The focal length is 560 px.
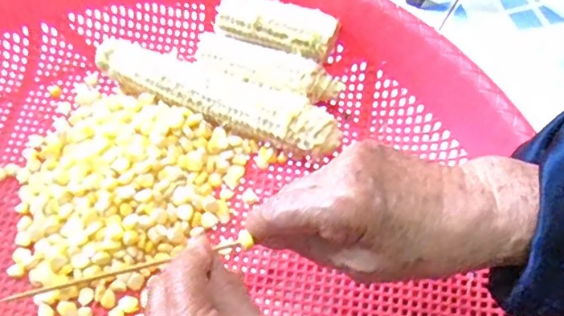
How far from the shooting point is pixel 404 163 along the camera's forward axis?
27.7cm

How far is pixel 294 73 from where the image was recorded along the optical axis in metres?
0.377

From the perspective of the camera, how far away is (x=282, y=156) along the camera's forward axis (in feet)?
1.253

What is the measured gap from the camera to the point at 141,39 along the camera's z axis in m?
0.434

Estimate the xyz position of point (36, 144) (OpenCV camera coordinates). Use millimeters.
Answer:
(-173, -9, 392)

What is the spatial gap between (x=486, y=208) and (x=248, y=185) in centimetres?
16.7

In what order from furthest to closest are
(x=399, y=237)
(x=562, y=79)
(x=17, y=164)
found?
(x=562, y=79) > (x=17, y=164) > (x=399, y=237)

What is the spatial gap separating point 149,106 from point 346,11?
15.1 cm

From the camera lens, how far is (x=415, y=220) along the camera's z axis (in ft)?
0.832

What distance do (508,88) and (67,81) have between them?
2.737ft

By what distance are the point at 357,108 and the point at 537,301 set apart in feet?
0.623

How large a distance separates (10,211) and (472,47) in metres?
0.867

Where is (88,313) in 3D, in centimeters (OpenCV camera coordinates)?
(-11.7, 9.5, 33.7)

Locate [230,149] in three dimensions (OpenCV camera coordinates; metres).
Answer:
(-0.035, -0.006, 0.381)

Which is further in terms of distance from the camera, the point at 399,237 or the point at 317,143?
the point at 317,143

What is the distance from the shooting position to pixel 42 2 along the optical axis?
417mm

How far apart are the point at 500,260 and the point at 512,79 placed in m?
0.829

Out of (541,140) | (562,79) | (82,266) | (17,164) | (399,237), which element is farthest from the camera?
(562,79)

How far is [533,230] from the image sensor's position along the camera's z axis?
25.3 cm

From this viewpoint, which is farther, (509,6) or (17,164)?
(509,6)

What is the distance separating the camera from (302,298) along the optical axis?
342 mm

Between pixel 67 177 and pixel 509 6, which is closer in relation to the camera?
pixel 67 177

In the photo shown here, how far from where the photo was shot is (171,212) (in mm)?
353
